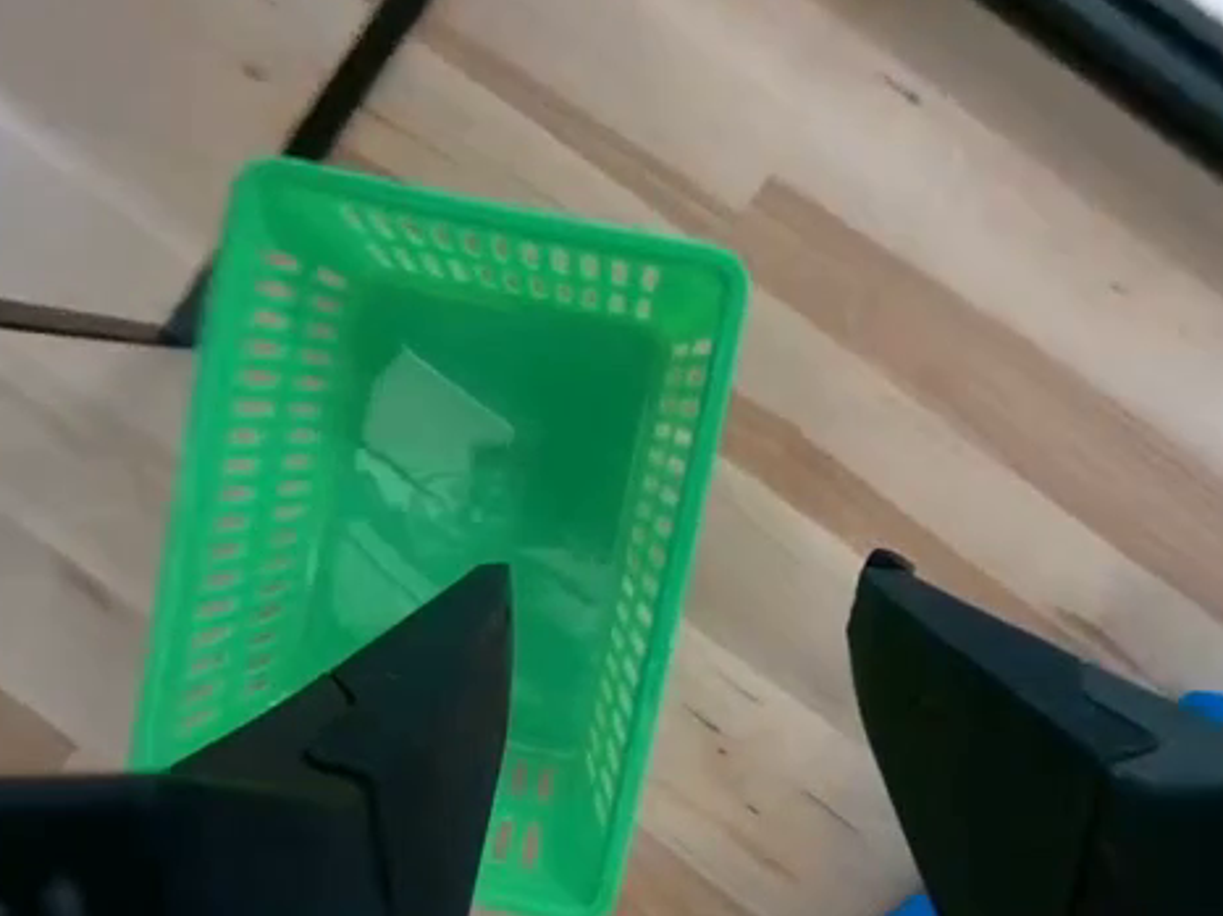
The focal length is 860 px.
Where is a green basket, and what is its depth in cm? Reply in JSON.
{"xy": [471, 353], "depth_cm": 24.0}
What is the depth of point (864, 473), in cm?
24.0
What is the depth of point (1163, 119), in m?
0.232
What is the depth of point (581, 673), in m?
0.244
